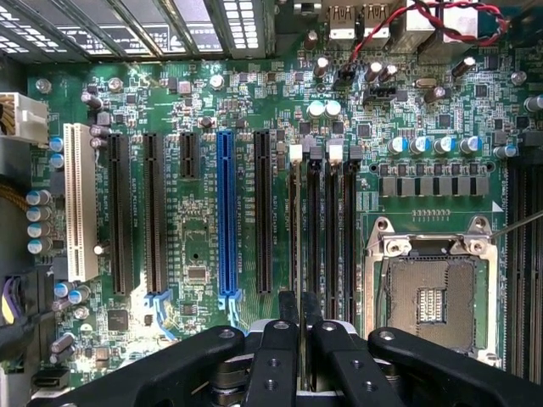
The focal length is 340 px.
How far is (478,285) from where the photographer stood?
7.48 inches

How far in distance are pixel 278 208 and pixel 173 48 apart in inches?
4.29

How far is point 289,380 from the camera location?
0.253 ft

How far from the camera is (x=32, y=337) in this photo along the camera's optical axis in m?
0.148

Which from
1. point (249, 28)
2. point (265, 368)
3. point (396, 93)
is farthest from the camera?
point (396, 93)

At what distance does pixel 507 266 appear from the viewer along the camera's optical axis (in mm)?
189

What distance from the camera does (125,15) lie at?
145mm

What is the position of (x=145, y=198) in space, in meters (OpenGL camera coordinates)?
(-0.070, 0.005, -0.185)

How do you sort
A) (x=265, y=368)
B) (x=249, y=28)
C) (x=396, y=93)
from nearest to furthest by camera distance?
(x=265, y=368)
(x=249, y=28)
(x=396, y=93)

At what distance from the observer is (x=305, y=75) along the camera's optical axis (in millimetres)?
188

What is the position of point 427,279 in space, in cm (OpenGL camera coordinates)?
(8.9, -4.1, -18.9)

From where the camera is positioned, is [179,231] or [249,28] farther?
[179,231]

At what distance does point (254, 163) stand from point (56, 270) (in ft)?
0.420

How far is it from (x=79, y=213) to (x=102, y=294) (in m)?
0.050

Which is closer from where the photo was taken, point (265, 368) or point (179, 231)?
point (265, 368)

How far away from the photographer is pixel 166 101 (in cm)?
19.0

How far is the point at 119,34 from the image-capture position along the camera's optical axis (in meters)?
0.188

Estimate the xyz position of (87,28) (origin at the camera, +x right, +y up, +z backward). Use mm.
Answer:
(-86, 84, -156)

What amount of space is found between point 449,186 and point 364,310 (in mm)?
84

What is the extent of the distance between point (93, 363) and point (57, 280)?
5.4cm

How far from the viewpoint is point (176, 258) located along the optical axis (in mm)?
192

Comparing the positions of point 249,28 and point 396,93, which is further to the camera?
point 396,93

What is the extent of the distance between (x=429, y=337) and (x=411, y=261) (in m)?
0.046
